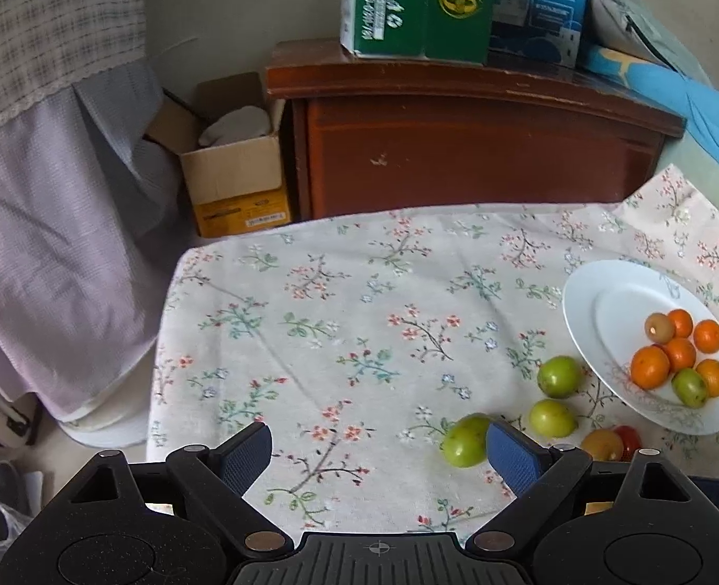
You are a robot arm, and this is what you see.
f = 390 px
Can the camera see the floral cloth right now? yep
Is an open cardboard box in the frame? yep
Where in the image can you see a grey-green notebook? grey-green notebook not visible
